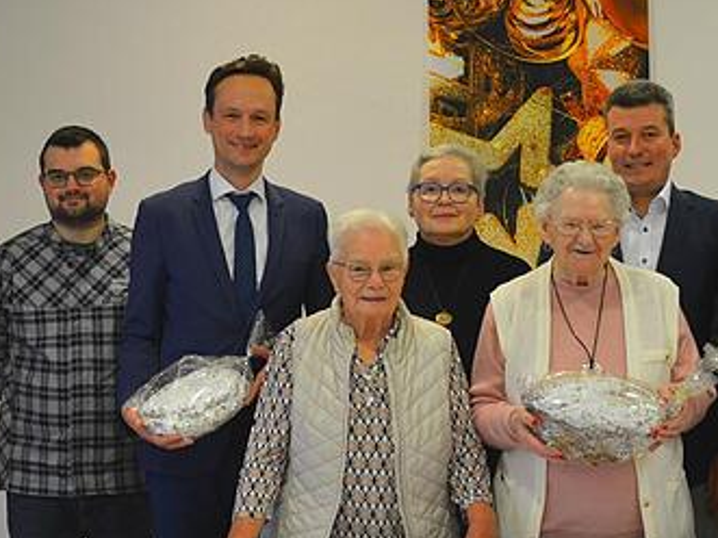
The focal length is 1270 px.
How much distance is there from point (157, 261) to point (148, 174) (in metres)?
2.12

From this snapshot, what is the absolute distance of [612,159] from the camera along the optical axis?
12.3 ft

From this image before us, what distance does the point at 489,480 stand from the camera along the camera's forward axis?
3.03m

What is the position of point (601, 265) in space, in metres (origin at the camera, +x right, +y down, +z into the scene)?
(0.60, -0.01, 3.11)

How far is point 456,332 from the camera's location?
3.48 m

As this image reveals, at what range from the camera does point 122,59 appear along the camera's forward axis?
5.59 metres

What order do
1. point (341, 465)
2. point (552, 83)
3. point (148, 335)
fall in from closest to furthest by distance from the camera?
point (341, 465) < point (148, 335) < point (552, 83)

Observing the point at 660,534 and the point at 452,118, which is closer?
the point at 660,534

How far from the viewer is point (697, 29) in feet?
18.2

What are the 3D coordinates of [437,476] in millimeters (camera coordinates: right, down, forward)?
(185, 491, 3002)

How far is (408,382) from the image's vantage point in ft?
9.86

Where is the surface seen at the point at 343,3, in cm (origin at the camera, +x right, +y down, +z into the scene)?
(-7, -116, 556)

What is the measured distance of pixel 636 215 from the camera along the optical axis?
12.2 ft

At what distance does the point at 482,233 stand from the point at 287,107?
101 cm

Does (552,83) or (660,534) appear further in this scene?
(552,83)

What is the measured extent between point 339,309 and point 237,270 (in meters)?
0.57

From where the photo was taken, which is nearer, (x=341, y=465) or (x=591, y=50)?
(x=341, y=465)

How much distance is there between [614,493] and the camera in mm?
2995

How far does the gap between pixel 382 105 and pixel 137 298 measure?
228cm

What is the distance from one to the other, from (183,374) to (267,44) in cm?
277

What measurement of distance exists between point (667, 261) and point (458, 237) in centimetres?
63

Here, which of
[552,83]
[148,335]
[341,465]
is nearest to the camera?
[341,465]

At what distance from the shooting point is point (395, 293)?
2979 millimetres
